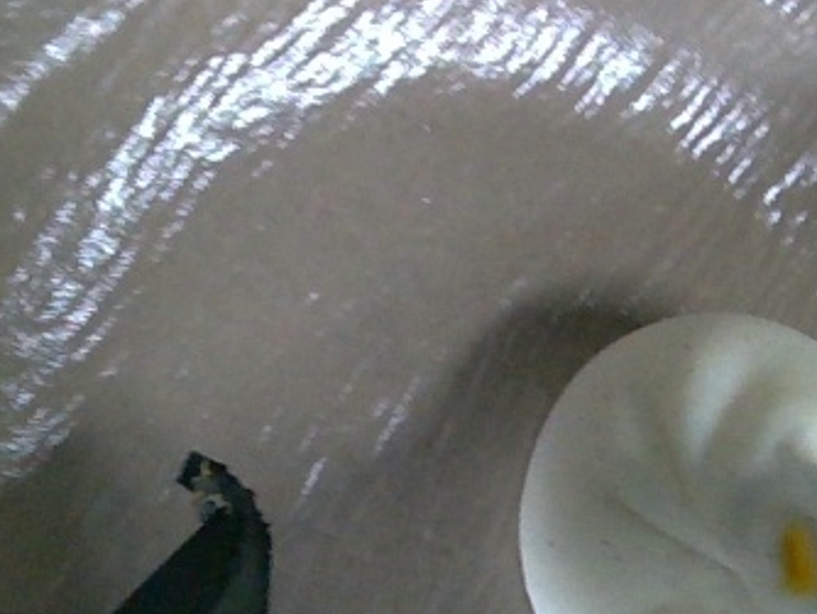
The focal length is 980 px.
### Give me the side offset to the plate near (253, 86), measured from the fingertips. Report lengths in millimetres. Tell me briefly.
It comes to 33 mm left.

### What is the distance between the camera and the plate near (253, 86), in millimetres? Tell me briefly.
119 mm from the camera.

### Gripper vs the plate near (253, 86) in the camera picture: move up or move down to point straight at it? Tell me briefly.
Up.

